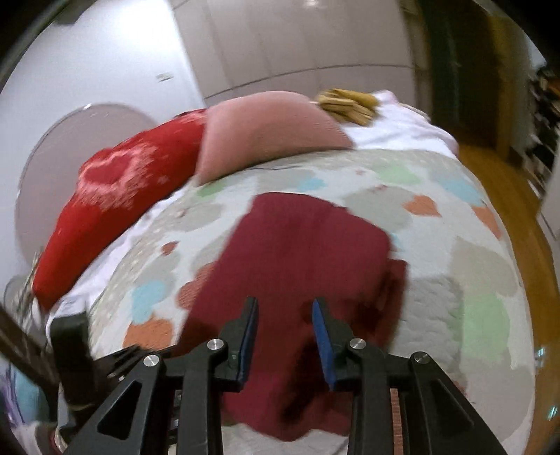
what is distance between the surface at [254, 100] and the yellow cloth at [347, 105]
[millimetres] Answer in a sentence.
The distance from the surface at [254, 100] to the yellow cloth at [347, 105] is 340 mm.
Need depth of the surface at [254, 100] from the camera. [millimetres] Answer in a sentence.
The scene depth at the surface at [254, 100] is 519 mm.
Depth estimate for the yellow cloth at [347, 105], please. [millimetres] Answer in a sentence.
The yellow cloth at [347, 105] has a depth from the camera of 625 mm.
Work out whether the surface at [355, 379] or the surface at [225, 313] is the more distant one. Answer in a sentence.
Between the surface at [355, 379] and the surface at [225, 313], the greater distance from the camera belongs to the surface at [225, 313].
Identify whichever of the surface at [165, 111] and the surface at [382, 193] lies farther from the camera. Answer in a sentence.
Looking at the surface at [165, 111] and the surface at [382, 193], the one further back is the surface at [165, 111].
